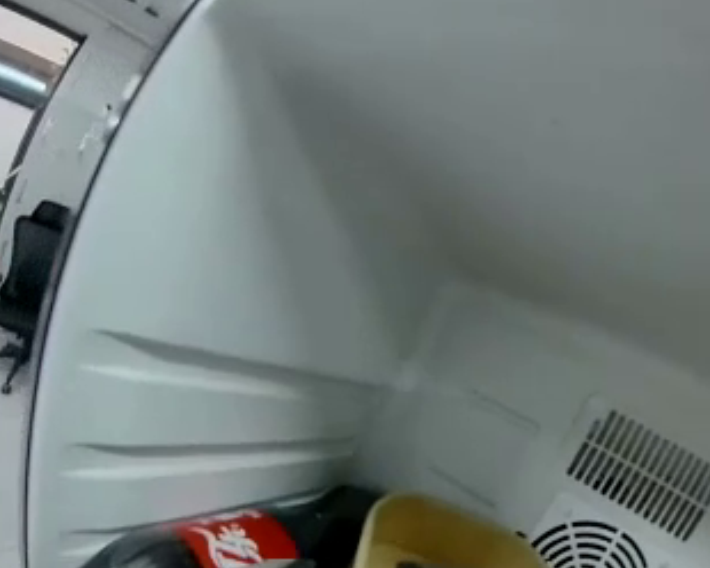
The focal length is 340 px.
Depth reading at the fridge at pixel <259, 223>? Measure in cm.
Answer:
12.7
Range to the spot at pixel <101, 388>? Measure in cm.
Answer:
9.3
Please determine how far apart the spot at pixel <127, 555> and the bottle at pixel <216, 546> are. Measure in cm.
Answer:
3.3
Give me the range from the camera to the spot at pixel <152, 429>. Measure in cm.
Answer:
10.9
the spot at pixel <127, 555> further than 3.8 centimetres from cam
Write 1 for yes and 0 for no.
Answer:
1
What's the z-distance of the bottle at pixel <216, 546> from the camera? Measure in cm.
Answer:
9.8
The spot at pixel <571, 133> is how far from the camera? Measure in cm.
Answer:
8.3
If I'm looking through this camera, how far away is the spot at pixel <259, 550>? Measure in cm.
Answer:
10.7
